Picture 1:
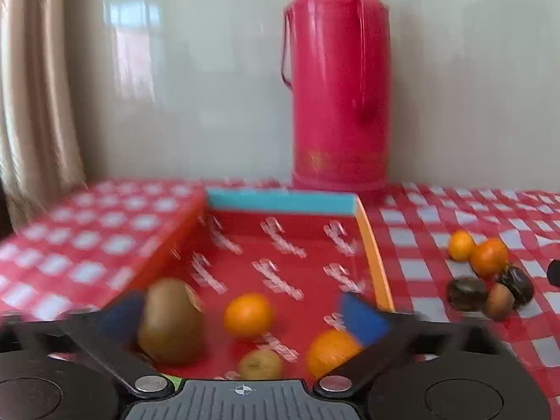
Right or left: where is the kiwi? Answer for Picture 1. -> Left
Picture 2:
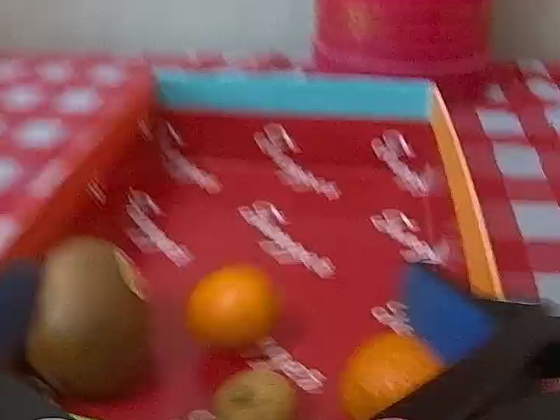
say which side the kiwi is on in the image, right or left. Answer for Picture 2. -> Left
